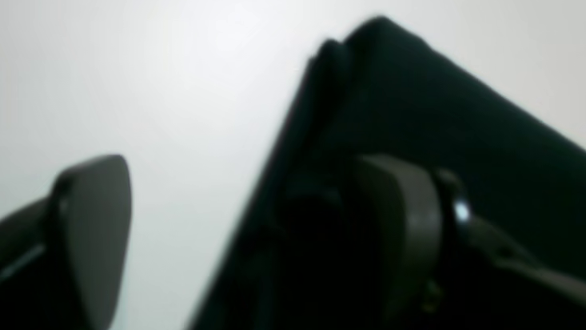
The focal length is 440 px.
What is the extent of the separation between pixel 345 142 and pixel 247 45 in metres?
0.05

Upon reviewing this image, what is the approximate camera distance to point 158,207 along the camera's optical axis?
0.416ft

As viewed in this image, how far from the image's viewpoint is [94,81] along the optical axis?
0.417 feet

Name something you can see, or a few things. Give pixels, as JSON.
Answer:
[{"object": "T-shirt", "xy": [482, 174]}]

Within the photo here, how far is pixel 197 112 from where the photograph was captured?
0.448 feet

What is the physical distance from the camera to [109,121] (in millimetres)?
127

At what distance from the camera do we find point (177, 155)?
0.13 meters

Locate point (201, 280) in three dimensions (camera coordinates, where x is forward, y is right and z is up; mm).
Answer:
(126, -28, -35)

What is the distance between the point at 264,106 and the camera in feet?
0.47

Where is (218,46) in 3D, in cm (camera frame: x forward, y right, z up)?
(14.3, -2.4, 3.8)

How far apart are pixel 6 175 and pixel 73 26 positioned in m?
0.05

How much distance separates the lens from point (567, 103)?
0.631ft

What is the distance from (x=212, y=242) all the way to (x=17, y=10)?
8.8cm

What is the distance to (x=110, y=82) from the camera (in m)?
0.13

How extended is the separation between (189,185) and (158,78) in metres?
0.04
